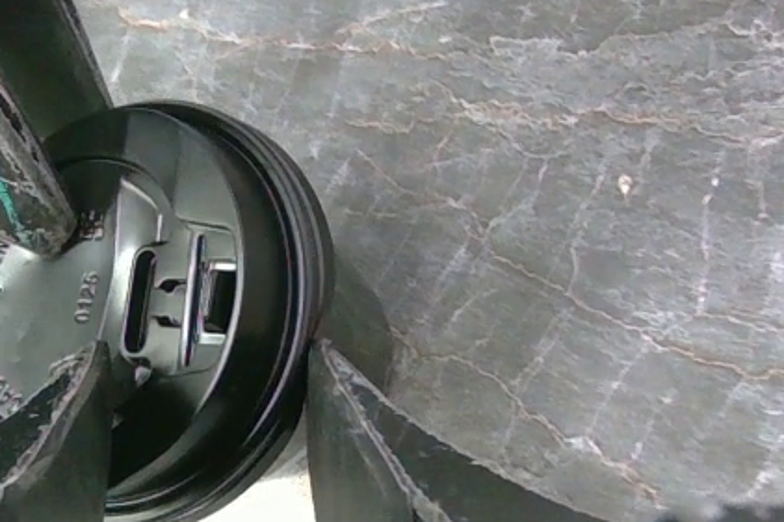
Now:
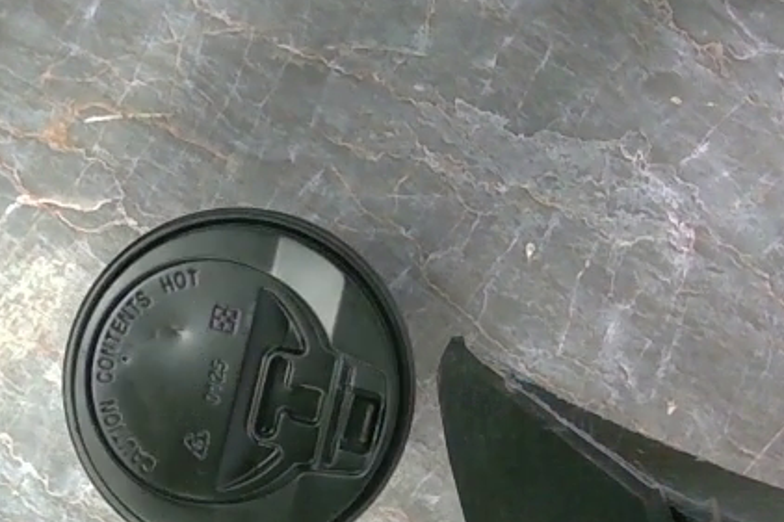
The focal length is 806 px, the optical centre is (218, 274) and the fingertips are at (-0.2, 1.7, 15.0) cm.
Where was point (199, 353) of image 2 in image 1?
[70, 268]
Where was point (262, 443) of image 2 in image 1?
[131, 358]
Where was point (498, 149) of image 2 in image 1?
[556, 76]
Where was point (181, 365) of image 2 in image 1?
[52, 285]
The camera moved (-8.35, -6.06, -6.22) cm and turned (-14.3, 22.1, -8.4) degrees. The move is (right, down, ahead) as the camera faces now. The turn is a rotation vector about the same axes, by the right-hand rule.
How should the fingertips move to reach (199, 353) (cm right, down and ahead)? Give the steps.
Match in image 1: (70, 268)
Lens distortion: small
With the camera's turn undone = (70, 268) rotated by (14.3, -22.1, 8.4) degrees = (-291, -12)
Shift in x = -291 - 199 = -490 px
Pixels from centre = -291 - 218 = -509 px
Depth = (focal length * move right - pixels from centre * move ahead) / shift = (806 * (-8.35) - (-509) * (-6.22)) / (-490) = (-6730.1 - 3165.98) / (-490) = -9896.08 / (-490) = 20.2 cm
Right of the camera = (x - centre x) * depth / focal length = (199 - 218) * 20.2 / 806 = -0.5 cm
Down from the camera = (y - centre y) * depth / focal length = (353 - 274) * 20.2 / 806 = 2.0 cm
From the fingertips = (right, down, depth) - fingertips = (-0.5, 2.0, 20.2) - (-0.2, 1.7, 15.0) = (-0.3, 0.3, 5.2) cm
Between the fingers? no
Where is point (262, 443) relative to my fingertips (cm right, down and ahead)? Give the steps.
Match in image 1: (131, 358)
Lens distortion: small
With the camera's turn undone = (131, 358) rotated by (14.3, -22.1, 8.4) degrees = (-216, 110)
Shift in x = -216 - 262 = -478 px
Pixels from centre = -216 - 218 = -434 px
Depth = (focal length * move right - pixels from centre * move ahead) / shift = (806 * (-8.35) - (-434) * (-6.22)) / (-478) = (-6730.1 - 2699.48) / (-478) = -9429.58 / (-478) = 19.7 cm
Right of the camera = (x - centre x) * depth / focal length = (262 - 218) * 19.7 / 806 = 1.1 cm
Down from the camera = (y - centre y) * depth / focal length = (443 - 274) * 19.7 / 806 = 4.1 cm
From the fingertips = (right, down, depth) - fingertips = (1.1, 4.1, 19.7) - (-0.2, 1.7, 15.0) = (1.3, 2.4, 4.7) cm
Between the fingers? no
